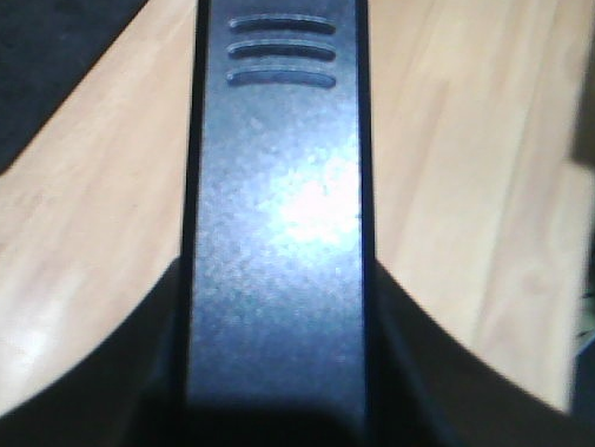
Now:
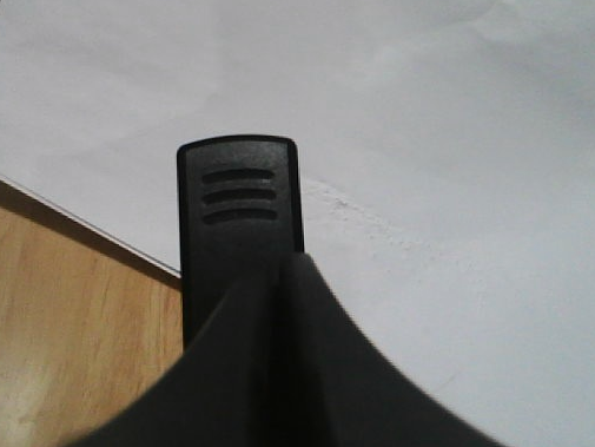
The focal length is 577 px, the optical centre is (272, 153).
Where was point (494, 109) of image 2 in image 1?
[462, 170]
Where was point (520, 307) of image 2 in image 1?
hidden
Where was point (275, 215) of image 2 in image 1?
moved
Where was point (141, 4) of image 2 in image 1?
hidden
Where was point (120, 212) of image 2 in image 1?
[161, 177]
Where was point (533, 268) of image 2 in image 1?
[449, 294]
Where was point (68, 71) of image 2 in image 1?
[151, 68]
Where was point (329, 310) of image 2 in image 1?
on the gripper
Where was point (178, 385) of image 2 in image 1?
on the gripper
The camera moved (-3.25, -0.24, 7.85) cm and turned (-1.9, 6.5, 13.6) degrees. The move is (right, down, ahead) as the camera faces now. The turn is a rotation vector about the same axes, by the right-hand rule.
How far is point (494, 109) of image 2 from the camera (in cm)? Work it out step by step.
Same point in image 1: (462, 170)
Lens distortion: small
Without the rotation = (462, 170) rotated by (1.9, -6.5, -13.6) degrees = (389, 115)
Shift in x = 389 - 494 = -105 px
Pixels from centre = 389 - 272 = 117 px
Depth = (focal length * move right - pixels from centre * move ahead) / shift = (577 * (-3.25) - 117 * 7.85) / (-105) = (-1875.25 - 918.45) / (-105) = -2793.7 / (-105) = 26.6 cm
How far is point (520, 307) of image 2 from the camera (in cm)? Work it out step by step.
Same point in image 1: hidden, so can't triangulate
Depth ≈ 22.0 cm
